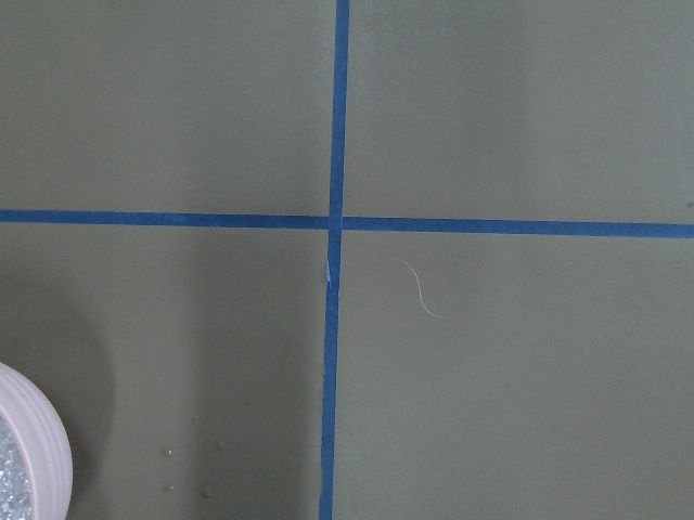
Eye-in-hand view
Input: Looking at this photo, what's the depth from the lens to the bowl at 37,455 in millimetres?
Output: 298 mm.
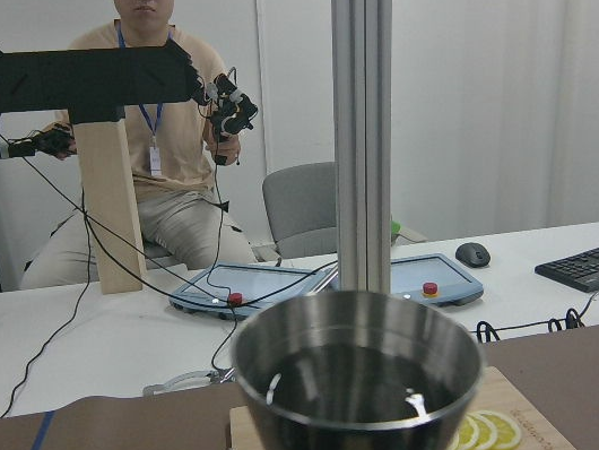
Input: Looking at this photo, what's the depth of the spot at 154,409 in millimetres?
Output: 632 mm.
